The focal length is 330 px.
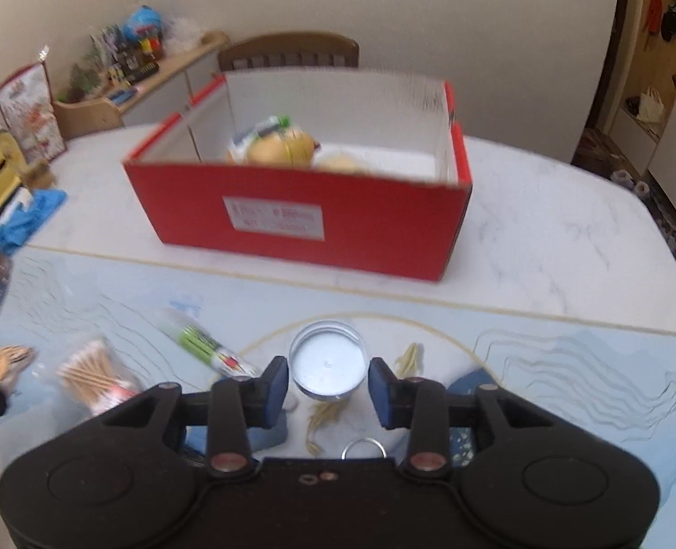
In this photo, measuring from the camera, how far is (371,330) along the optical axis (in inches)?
10.31

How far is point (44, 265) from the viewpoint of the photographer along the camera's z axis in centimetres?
32.0

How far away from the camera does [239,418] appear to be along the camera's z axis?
7.2cm

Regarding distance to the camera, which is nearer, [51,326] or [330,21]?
[51,326]

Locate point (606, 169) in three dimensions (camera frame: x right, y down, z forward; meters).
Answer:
(1.951, -0.779, 1.791)

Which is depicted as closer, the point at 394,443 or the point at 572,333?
the point at 394,443

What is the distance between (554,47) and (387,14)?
0.560m

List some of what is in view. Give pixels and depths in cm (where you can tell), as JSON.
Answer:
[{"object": "small round silver tin", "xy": [328, 366], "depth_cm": 14.9}, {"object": "key ring", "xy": [365, 448]}, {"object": "open red box", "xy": [301, 212], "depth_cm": 24.8}]

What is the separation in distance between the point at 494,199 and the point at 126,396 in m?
0.408

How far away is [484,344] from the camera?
25.1cm

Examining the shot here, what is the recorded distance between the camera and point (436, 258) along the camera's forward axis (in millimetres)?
261

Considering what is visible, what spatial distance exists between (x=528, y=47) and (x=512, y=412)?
119.4cm

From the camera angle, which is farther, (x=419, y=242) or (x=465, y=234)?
(x=465, y=234)

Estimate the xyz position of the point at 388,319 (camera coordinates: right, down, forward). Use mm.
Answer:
(40, 36, 268)

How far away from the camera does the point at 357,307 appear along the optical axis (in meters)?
0.276

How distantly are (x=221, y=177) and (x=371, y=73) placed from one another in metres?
0.229

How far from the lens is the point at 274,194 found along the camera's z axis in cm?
23.8

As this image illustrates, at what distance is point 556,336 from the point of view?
0.822ft
